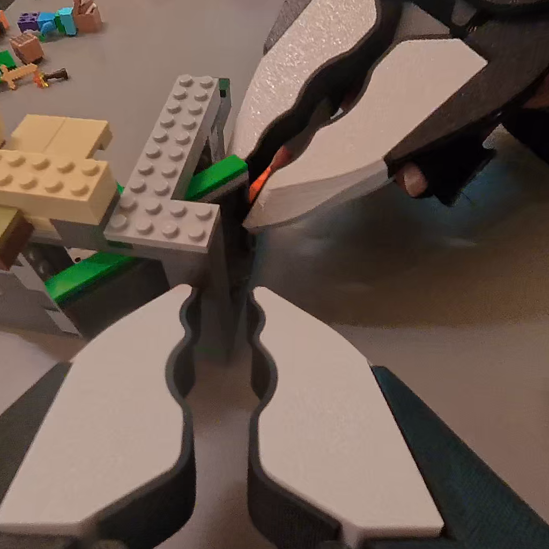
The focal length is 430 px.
> ok so the surface at 479,418 and the lego build @ 2,170, which one is further away from the camera in this shot
Reply in plain English.
For the surface at 479,418 versus the lego build @ 2,170, the deeper object is the surface at 479,418.
> what depth is the surface at 428,323 at
Reply in plain English.
Measured from the camera, the surface at 428,323 is 8.1 inches away.
> Which one is deeper in the image, the surface at 215,341 or the surface at 88,312? Reply in plain English.
Of the two, the surface at 88,312 and the surface at 215,341, the farther is the surface at 215,341.
> For this photo, is the light grey L-shaped plate @ 164,164 or the surface at 80,35 closer to the camera? Reply in plain English.
Comparing the light grey L-shaped plate @ 164,164 with the surface at 80,35, the nearer to the camera is the light grey L-shaped plate @ 164,164.
> Not the pixel distance, the real one: how far is the lego build @ 2,170 from the surface at 35,9? Reply in plain English.
The distance of the lego build @ 2,170 from the surface at 35,9 is about 14.4 inches.
> the depth at the surface at 35,9? Reply in plain English.
Seen from the camera, the surface at 35,9 lies at a depth of 15.4 inches.
> The light grey L-shaped plate @ 164,164 and the surface at 80,35: distance? Reply in plain English.
As the crow flies, the light grey L-shaped plate @ 164,164 to the surface at 80,35 is 11.9 inches.
